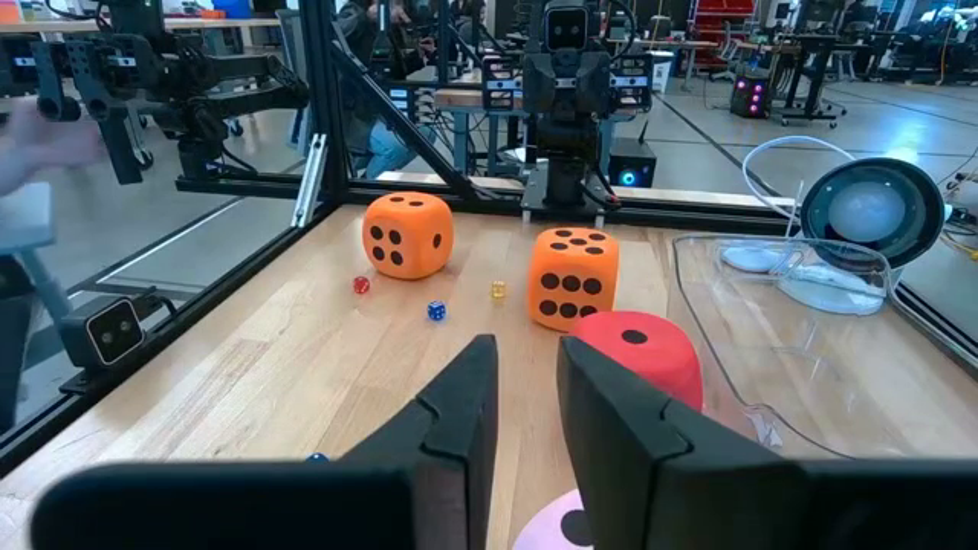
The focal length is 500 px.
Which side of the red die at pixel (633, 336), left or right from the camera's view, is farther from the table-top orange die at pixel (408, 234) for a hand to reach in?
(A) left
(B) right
(B)
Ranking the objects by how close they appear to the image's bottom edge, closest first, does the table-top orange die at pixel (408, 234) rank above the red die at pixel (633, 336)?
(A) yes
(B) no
(B)
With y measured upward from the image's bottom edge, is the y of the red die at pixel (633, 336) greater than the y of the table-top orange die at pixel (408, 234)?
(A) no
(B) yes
(A)
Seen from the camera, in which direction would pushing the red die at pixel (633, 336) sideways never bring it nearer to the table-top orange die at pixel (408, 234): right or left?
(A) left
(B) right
(B)
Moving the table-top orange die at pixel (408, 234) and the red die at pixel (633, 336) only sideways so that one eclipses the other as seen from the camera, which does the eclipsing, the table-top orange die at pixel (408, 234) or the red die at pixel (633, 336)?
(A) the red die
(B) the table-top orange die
(A)
